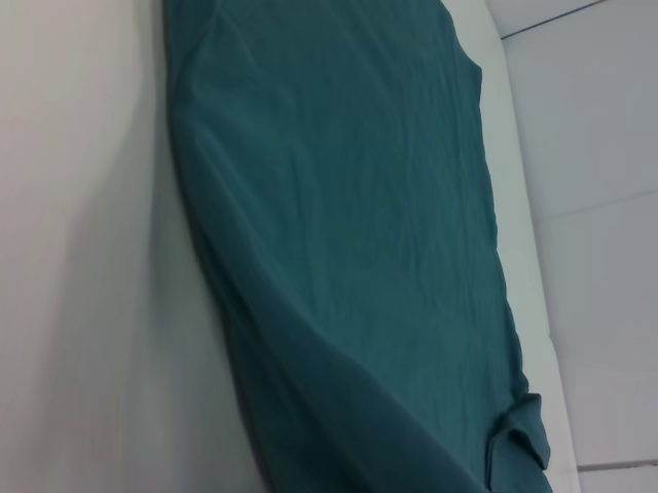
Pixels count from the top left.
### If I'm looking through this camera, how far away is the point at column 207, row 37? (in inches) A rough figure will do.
10 in or so.

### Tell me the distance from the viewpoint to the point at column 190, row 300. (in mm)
It's about 216 mm away.

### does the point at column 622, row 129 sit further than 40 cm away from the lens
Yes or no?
yes

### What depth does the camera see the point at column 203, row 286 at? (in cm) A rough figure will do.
Roughly 22 cm.

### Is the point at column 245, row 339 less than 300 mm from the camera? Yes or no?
yes

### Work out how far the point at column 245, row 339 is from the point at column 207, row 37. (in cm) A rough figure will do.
roughly 12 cm

